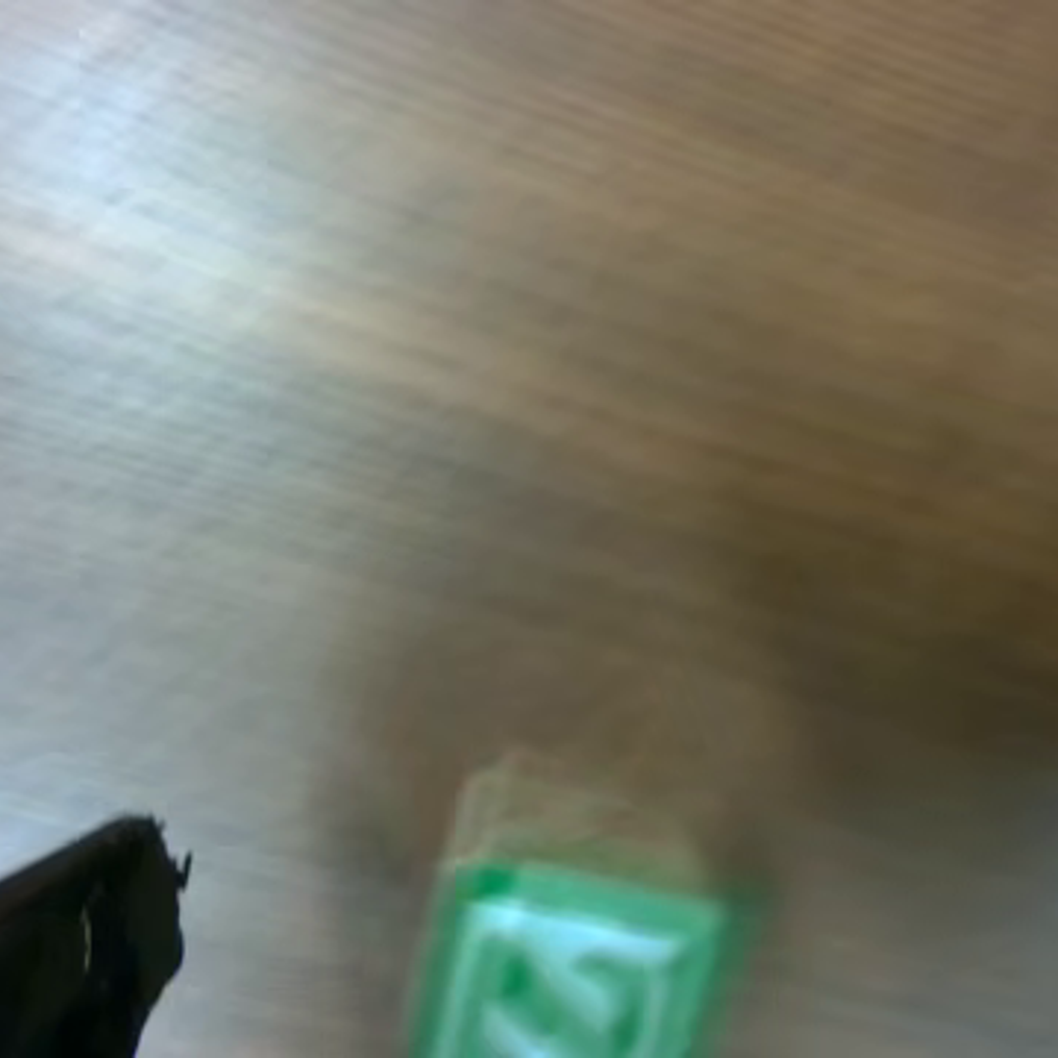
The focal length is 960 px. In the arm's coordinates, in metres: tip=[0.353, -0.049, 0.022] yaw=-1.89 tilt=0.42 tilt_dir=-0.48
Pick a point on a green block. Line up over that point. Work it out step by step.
Green block: pixel (574, 956)
Spot straight below the gripper: (623, 771)
Offset right in the image ≈ -0.006 m
Offset up in the image ≈ -0.026 m
Image right, in the arm's axes = (cos(yaw), sin(yaw)) = (cos(-1.89), sin(-1.89)) = (-0.314, -0.949)
Image up, in the arm's axes = (-sin(yaw), cos(yaw)) = (0.949, -0.314)
Move = offset right * image right + offset up * image up = -0.006 * (-0.314, -0.949) + (-0.026) * (0.949, -0.314) = (-0.023, 0.014) m
Goal = tip + move = (0.353, -0.049) + (-0.023, 0.014) = (0.330, -0.035) m
Distance to move = sqrt((-0.023)^2 + 0.014^2) = 0.027 m
Lined up before the move (within 0.02 m)? 0.027 >= 0.02, so no
